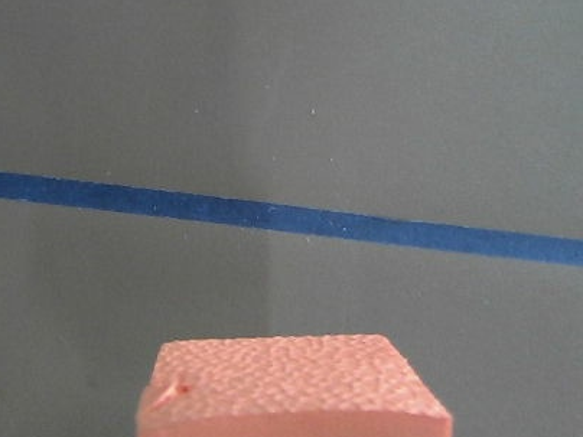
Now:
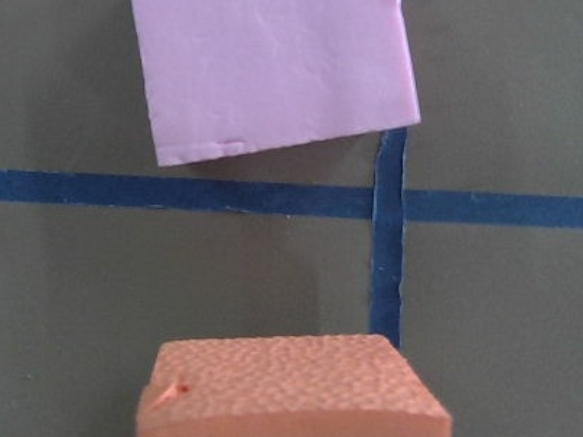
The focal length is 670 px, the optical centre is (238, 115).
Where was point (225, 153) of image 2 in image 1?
out of view
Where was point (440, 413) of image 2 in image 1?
moved
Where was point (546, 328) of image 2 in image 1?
out of view
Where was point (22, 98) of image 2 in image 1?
out of view
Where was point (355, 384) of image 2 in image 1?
moved
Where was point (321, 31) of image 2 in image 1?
out of view
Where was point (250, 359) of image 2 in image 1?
moved
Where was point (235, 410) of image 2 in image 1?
moved
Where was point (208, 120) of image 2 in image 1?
out of view
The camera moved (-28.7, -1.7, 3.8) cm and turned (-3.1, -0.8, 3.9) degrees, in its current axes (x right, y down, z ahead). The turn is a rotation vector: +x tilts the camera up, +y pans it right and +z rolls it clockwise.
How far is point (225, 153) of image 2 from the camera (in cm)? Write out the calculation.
In image 1: out of view, so can't triangulate
Depth ≈ 15.0 cm
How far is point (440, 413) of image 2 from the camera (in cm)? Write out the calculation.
In image 1: it moved, so can't triangulate
Depth ≈ 12.6 cm
